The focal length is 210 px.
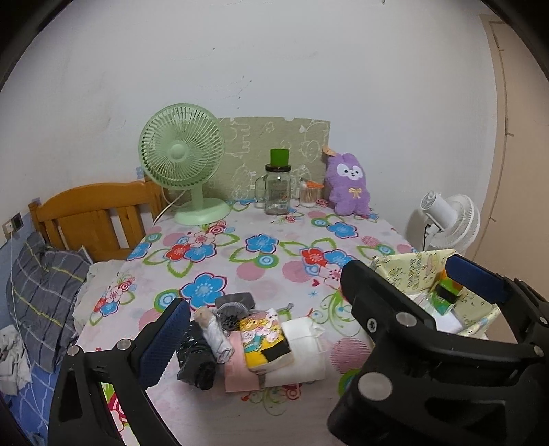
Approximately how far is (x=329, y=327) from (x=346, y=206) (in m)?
0.416

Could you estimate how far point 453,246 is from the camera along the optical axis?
23.25 inches

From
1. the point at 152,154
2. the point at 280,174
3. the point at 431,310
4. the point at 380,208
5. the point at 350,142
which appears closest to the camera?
the point at 431,310

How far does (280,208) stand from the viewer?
1.960ft

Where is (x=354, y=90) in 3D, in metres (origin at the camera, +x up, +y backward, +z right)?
(0.511, -0.554, 0.267)

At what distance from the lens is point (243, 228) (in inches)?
21.13

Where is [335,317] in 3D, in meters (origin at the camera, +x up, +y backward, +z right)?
(-0.118, -0.298, 0.089)

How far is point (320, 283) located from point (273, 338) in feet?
0.543

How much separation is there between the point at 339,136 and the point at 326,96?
0.147 metres

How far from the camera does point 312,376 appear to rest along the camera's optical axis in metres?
0.203

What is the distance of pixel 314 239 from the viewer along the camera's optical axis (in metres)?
0.494

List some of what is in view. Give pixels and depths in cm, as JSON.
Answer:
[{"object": "tabletop", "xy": [274, 254], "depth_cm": 44.3}]

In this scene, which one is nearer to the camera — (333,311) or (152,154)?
(333,311)

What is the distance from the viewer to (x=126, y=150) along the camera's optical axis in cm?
56.5

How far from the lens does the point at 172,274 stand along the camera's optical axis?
372 millimetres

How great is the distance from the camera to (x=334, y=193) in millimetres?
625

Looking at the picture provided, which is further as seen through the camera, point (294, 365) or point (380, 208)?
point (380, 208)

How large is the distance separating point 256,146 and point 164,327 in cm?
65.4
